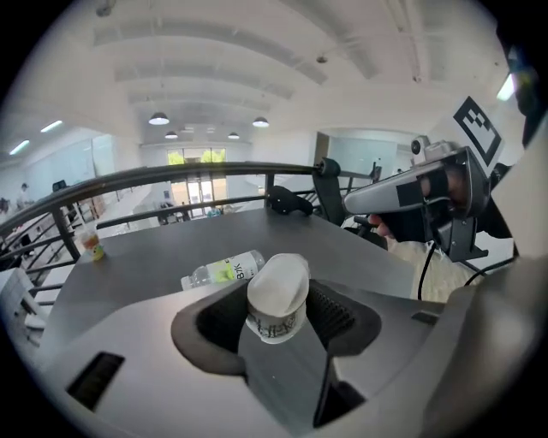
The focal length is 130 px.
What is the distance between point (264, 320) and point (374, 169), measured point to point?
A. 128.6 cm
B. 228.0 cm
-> B
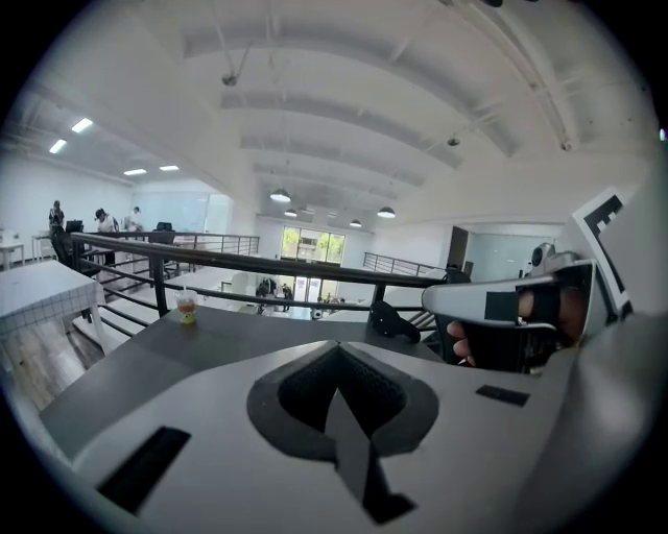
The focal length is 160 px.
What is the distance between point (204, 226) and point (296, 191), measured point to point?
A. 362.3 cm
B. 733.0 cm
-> A
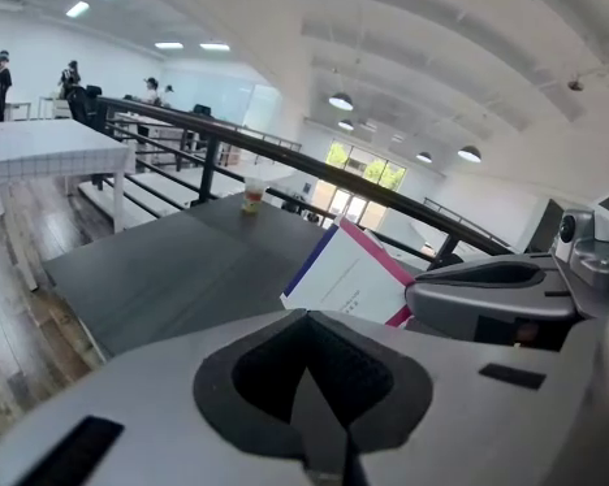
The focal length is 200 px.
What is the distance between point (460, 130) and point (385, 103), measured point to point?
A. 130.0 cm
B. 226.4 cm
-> B
